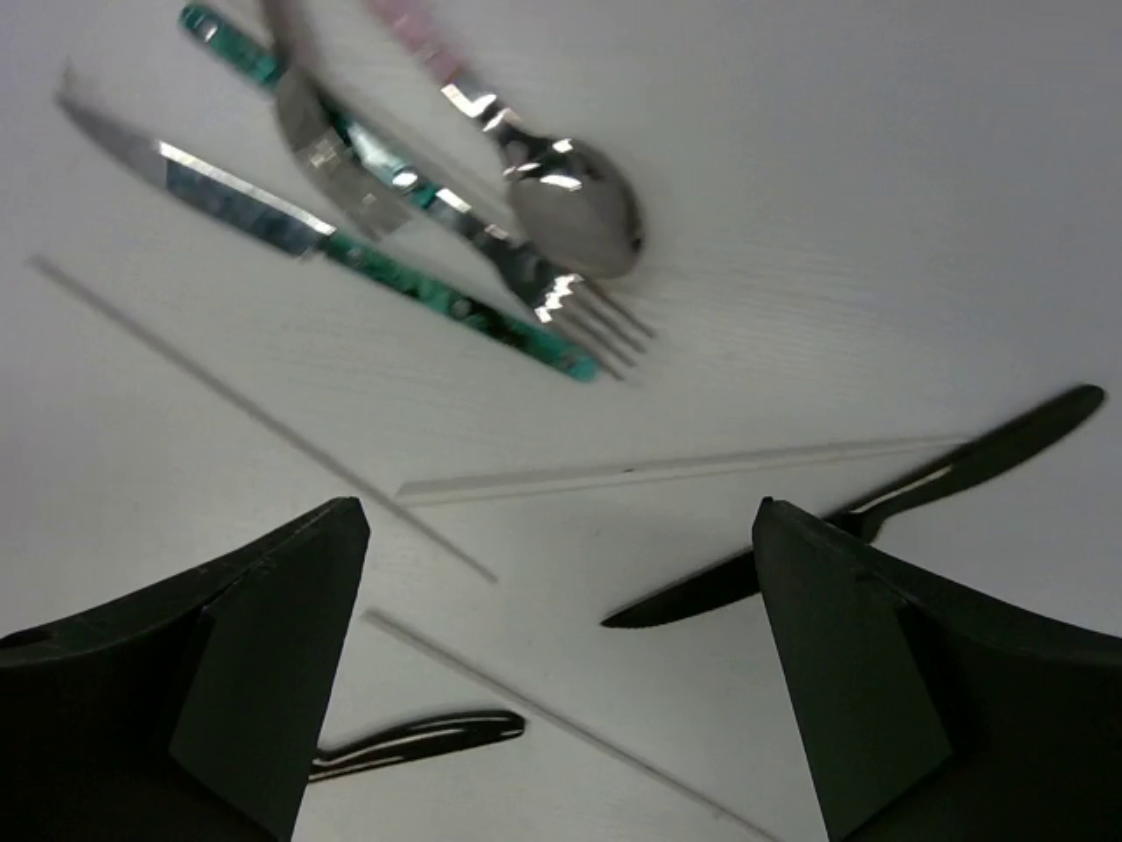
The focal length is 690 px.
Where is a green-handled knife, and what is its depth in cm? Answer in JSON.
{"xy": [197, 183], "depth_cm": 26.6}
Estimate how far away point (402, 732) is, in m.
0.309
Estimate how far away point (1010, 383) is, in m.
0.268
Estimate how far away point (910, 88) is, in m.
0.250
